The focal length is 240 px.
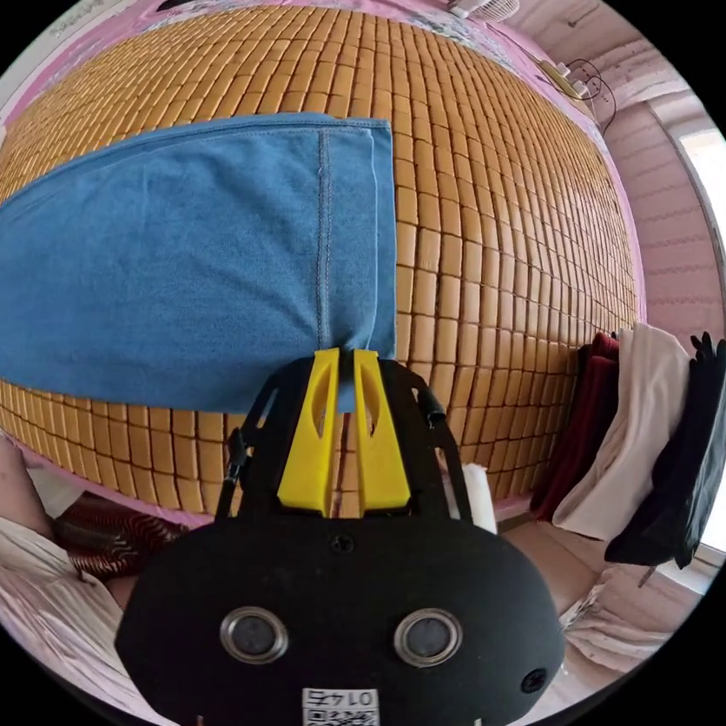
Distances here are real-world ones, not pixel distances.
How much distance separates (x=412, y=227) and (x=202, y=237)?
17.5 cm

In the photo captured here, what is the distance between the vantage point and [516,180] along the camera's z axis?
230 mm

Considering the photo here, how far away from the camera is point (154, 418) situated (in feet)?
0.510

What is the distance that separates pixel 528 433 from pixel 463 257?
22.8cm

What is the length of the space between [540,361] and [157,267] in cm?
39.6

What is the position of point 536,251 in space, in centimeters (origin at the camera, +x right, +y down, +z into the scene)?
(21.9, -13.4, 24.0)

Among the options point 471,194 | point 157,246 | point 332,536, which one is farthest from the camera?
point 471,194

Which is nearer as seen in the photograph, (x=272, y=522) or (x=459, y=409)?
(x=272, y=522)

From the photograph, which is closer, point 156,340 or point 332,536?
point 332,536

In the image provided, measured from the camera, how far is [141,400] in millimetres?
148

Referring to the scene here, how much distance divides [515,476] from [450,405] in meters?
0.163

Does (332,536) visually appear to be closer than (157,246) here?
Yes

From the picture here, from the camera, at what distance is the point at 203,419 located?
169mm

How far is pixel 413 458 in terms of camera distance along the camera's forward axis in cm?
7.1

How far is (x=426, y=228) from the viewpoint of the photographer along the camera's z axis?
0.663ft

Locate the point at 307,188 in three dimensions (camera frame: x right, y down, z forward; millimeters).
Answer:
(-38, -128, 147)

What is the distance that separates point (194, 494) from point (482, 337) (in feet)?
1.024

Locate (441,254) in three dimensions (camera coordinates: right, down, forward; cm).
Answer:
(7.5, -10.0, 20.8)

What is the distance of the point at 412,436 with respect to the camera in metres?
0.077

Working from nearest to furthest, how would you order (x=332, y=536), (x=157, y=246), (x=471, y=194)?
(x=332, y=536) < (x=157, y=246) < (x=471, y=194)

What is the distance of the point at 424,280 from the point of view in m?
0.205

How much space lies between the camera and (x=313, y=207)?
148 millimetres

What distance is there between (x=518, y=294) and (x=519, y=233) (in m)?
0.079
